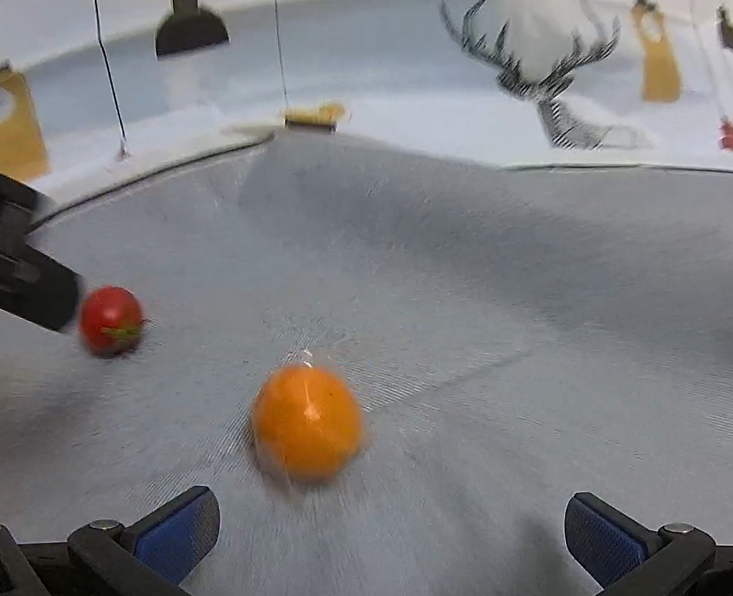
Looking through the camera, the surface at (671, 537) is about 8 cm away.
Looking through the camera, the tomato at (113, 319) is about 21 cm away.
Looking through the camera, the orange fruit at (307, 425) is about 16 cm away.
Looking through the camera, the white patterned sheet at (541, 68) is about 44 cm away.
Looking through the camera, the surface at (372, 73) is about 42 cm away.
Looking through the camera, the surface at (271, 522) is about 15 cm away.
